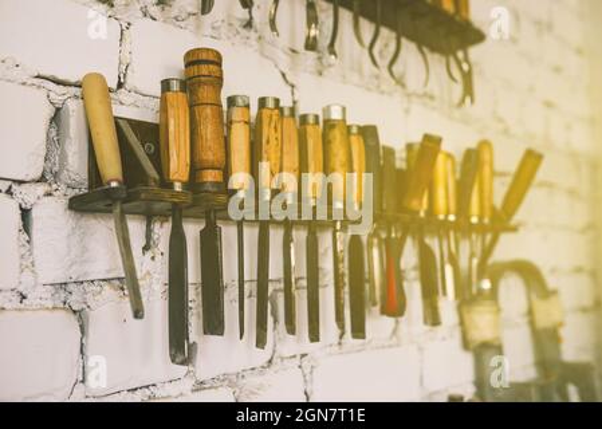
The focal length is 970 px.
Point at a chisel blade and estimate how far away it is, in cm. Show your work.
Pixel: (177, 291)
Opposite edges: (177, 207), (178, 363)
Apparent span = √((178 − 177)² + (363 − 207)²) = 156 px
True span ≈ 16.7 cm
Distance from the camera = focal length × true span / apparent span = 970 × 16.7 / 156 = 103.8 cm
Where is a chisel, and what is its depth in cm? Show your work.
Pixel: (208, 172)
Opposite edges: (203, 48), (213, 333)
Apparent span = √((213 − 203)² + (333 − 48)²) = 285 px
True span ≈ 30.6 cm
Distance from the camera = focal length × true span / apparent span = 970 × 30.6 / 285 = 104.1 cm
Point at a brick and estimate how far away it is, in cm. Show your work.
Pixel: (78, 243)
Opposite edges: (31, 235), (141, 255)
Apparent span = √((141 − 31)² + (255 − 235)²) = 112 px
True span ≈ 11.9 cm
Distance from the camera = focal length × true span / apparent span = 970 × 11.9 / 112 = 103.1 cm
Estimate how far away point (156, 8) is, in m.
1.15
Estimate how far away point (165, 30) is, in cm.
115.3
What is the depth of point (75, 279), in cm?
104.0
